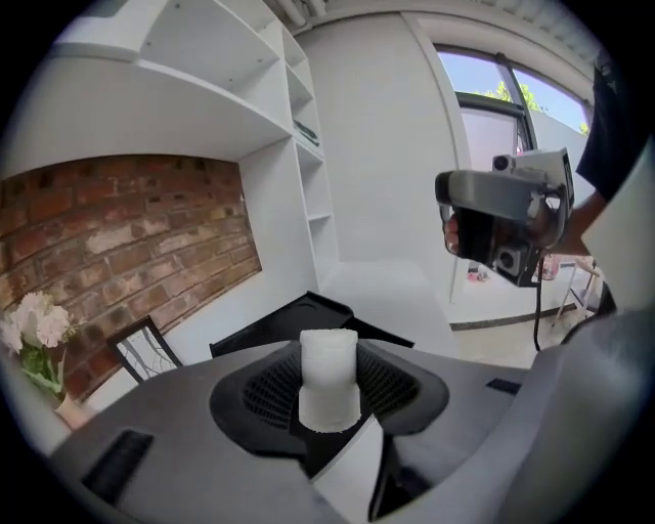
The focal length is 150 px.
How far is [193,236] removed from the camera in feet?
1.295

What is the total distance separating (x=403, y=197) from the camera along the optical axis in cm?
84.4

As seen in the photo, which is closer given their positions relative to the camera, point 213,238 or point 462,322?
point 213,238

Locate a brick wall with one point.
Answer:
[123, 221]

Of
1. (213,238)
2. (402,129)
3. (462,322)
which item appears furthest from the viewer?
(462,322)

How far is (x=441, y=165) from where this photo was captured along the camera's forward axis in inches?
28.18

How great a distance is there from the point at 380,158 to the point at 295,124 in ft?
1.920

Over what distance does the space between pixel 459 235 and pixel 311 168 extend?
0.700m

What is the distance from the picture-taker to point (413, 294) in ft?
1.397

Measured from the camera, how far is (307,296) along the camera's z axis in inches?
14.59

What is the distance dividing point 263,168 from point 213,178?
0.206 metres

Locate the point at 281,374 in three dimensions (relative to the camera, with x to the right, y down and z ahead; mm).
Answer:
(-27, 65, 76)

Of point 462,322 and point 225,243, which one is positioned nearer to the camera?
point 225,243

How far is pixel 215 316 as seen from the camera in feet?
1.129

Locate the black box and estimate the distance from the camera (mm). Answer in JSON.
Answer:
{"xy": [298, 318], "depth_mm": 297}

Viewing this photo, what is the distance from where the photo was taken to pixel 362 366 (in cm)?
9.5

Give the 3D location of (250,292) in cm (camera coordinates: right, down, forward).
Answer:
(-25.6, 9.9, 46.7)

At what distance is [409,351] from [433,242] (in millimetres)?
1023

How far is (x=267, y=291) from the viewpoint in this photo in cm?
49.5
